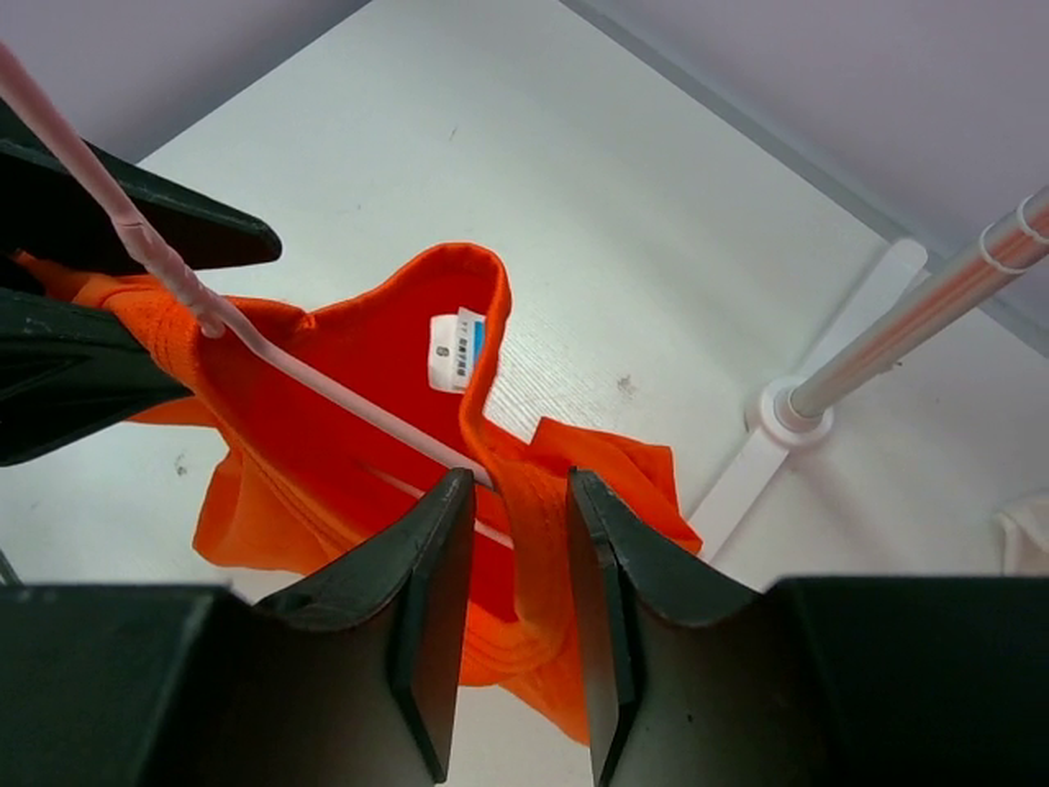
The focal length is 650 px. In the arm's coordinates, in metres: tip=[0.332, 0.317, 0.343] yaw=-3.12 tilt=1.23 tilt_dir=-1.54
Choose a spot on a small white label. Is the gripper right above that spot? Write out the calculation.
Small white label: at (456, 335)
Where the gripper would land: (519, 481)
Gap right in the image ≈ -0.019 m
Gap up in the image ≈ 0.048 m
Image right, in the arm's axes = (cos(yaw), sin(yaw)) = (cos(-3.12), sin(-3.12)) = (-1.000, -0.022)
Image up, in the arm's axes = (-sin(yaw), cos(yaw)) = (0.022, -1.000)
Move = gap right * image right + gap up * image up = -0.019 * (-1.000, -0.022) + 0.048 * (0.022, -1.000) = (0.020, -0.048) m
Goal = tip + move = (0.332, 0.317) + (0.020, -0.048) = (0.352, 0.269) m
Length of the move = sqrt(0.020^2 + (-0.048)^2) = 0.052 m
Lined up (within 0.02 m)? 0.052 >= 0.02, so no
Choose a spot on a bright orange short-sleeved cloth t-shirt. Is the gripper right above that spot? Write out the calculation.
Bright orange short-sleeved cloth t-shirt: at (312, 446)
Where the gripper would land: (519, 481)
Gap right in the image ≈ -0.056 m
Gap up in the image ≈ 0.014 m
Image right, in the arm's axes = (cos(yaw), sin(yaw)) = (cos(-3.12), sin(-3.12)) = (-1.000, -0.022)
Image up, in the arm's axes = (-sin(yaw), cos(yaw)) = (0.022, -1.000)
Move = gap right * image right + gap up * image up = -0.056 * (-1.000, -0.022) + 0.014 * (0.022, -1.000) = (0.056, -0.013) m
Goal = tip + move = (0.332, 0.317) + (0.056, -0.013) = (0.388, 0.304) m
Length of the move = sqrt(0.056^2 + (-0.013)^2) = 0.057 m
Lined up (within 0.02 m)? 0.057 >= 0.02, so no
